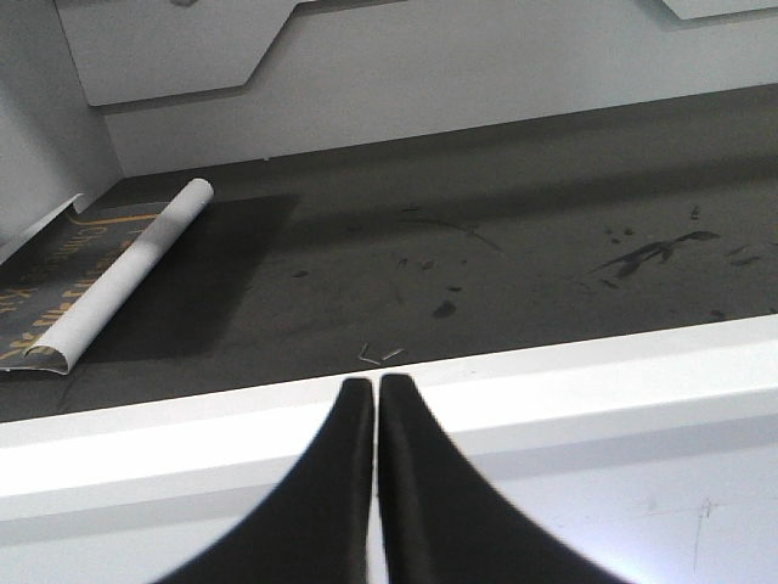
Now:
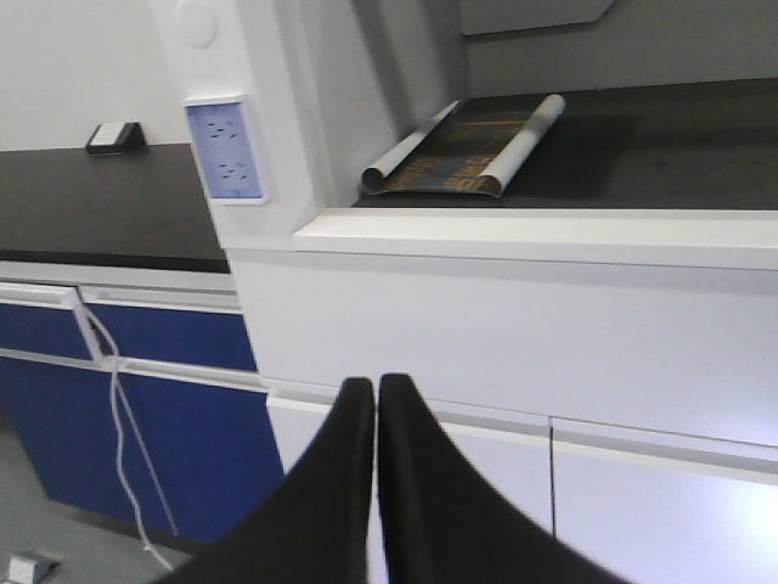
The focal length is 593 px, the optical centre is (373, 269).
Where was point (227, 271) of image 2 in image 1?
out of view
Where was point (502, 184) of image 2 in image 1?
[70, 354]
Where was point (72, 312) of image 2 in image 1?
out of view
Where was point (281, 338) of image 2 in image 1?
out of view
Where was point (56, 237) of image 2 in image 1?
out of view
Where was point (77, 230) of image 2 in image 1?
out of view
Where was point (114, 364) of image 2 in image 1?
out of view
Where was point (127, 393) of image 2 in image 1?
out of view
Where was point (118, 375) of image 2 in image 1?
out of view
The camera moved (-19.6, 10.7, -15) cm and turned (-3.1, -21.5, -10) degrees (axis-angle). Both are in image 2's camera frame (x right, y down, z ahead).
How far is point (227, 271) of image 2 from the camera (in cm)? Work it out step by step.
In image 1: out of view, so can't triangulate
Estimated depth ≈ 82.3 cm
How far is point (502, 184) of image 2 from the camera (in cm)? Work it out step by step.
In image 1: (70, 354)
Lens distortion: small
Without the rotation = (70, 354) rotated by (3.1, 21.5, 10) degrees = (309, 284)
Disparity in x = 309 − 502 = -193 px
Pixels from centre = 309 − 373 = -64 px
Depth = (focal length × move right − pixels from centre × move ahead) ÷ disparity = (593 × (-19.6) − (-64) × (-15)) ÷ (-193) = (-11622.8 − 960) ÷ (-193) = -12582.8 ÷ (-193) = 65.2 cm
